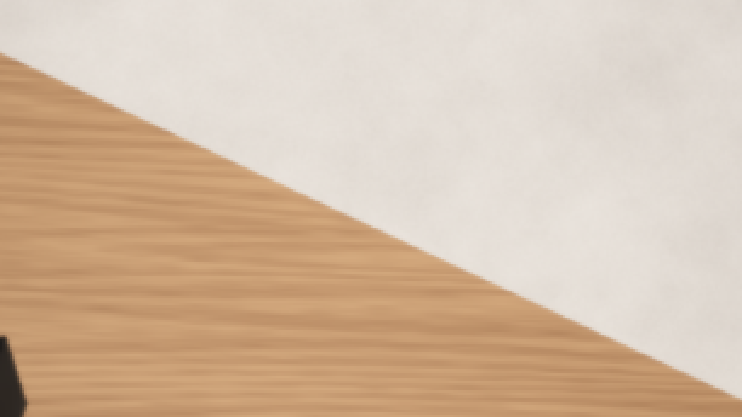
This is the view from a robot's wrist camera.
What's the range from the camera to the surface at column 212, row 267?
approximately 11.6 inches
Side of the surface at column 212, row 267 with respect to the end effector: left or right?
left
